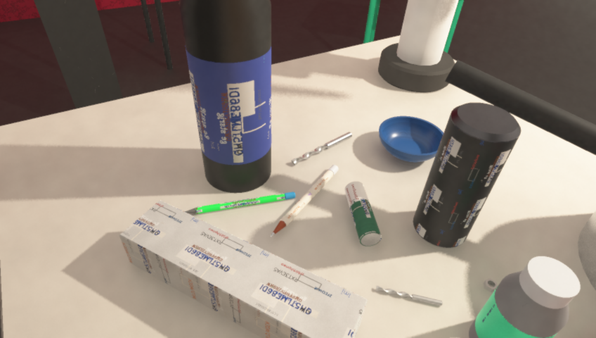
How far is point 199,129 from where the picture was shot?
1.253ft

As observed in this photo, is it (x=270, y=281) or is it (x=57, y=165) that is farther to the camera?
(x=57, y=165)

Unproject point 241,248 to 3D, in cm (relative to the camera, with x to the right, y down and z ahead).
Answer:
(-4.6, 6.5, 31.0)

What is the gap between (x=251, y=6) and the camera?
0.979ft

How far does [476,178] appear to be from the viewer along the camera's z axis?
30.8cm

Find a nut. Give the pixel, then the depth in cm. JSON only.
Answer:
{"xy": [491, 283], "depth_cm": 34.0}

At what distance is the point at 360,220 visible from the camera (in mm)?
368

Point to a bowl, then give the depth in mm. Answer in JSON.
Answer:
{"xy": [410, 138], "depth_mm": 497}

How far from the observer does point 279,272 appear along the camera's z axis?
295 mm

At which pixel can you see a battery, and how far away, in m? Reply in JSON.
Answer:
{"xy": [363, 214], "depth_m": 0.371}

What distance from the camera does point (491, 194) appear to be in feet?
1.41

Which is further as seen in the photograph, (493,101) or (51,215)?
(51,215)

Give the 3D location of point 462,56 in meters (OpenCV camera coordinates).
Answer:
(0.977, -0.668, 2.281)

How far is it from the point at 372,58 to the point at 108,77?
3.890 feet

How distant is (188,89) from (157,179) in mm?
200

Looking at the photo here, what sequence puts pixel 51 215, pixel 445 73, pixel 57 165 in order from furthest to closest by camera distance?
pixel 445 73, pixel 57 165, pixel 51 215

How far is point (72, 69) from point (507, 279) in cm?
155.2

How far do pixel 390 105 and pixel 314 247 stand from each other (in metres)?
0.29

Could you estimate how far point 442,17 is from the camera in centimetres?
54.6

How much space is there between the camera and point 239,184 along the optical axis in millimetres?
406
